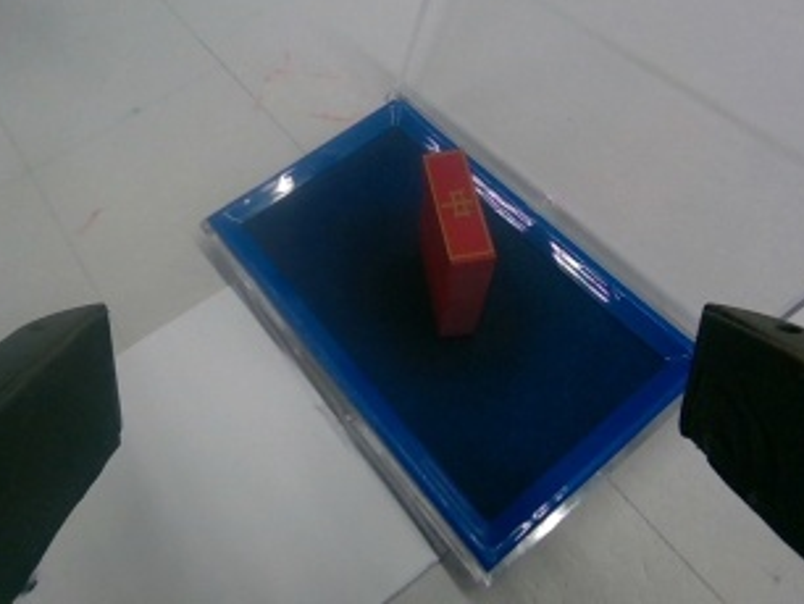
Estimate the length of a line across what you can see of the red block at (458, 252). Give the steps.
True size: about 5.0 cm
Edges: (442, 151), (472, 332)
Size in pixels = sqrt((472 - 442)^2 + (332 - 151)^2) = 183 px
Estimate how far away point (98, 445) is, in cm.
8.4
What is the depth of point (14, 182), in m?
0.227
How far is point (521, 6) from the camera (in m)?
0.247
